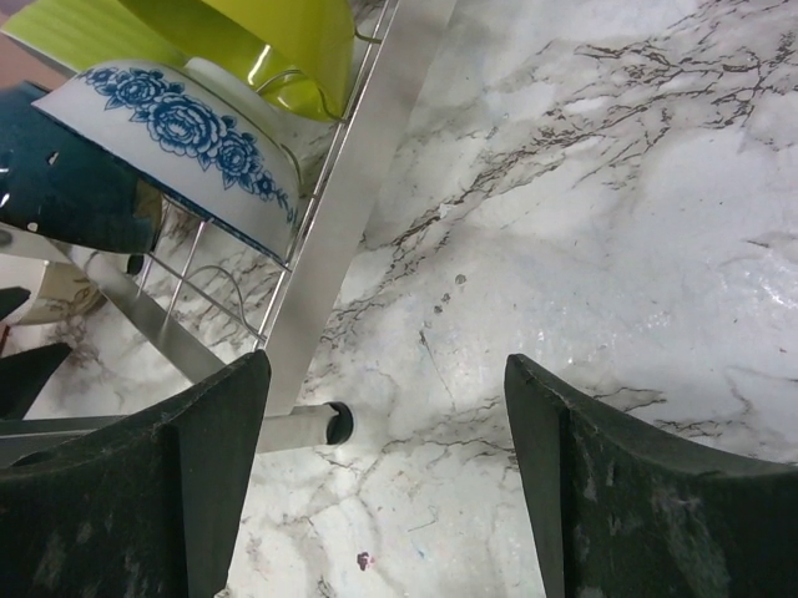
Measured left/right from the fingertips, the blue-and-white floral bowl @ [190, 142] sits 2.8 inches left.
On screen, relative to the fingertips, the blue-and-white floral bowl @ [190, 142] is higher.
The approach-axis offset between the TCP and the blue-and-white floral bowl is 3.1 inches.
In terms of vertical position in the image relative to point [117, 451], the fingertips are further up.
